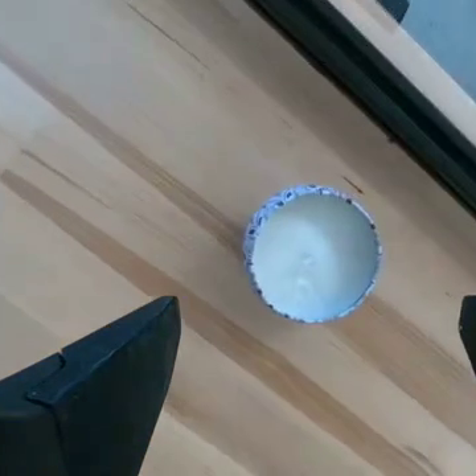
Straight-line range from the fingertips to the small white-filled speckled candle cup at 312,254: 85mm.
